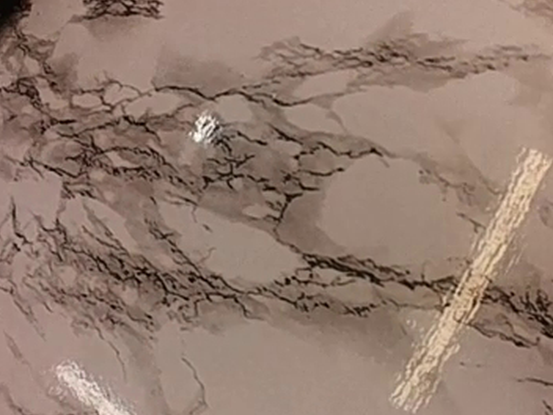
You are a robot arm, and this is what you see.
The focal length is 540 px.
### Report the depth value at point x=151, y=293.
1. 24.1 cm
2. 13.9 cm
1

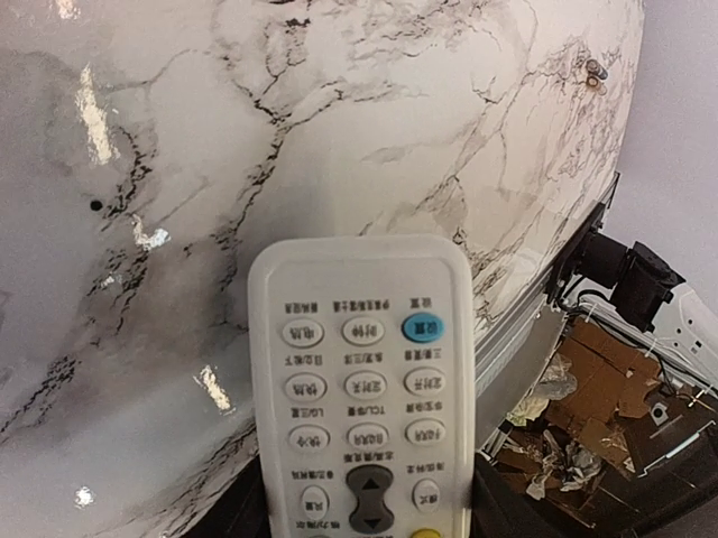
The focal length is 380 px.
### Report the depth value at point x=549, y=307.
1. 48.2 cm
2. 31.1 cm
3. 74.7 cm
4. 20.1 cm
1

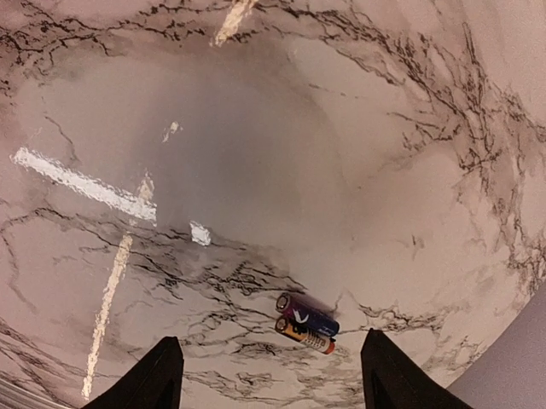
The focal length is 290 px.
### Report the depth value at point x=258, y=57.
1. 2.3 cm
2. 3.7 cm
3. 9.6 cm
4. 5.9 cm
3

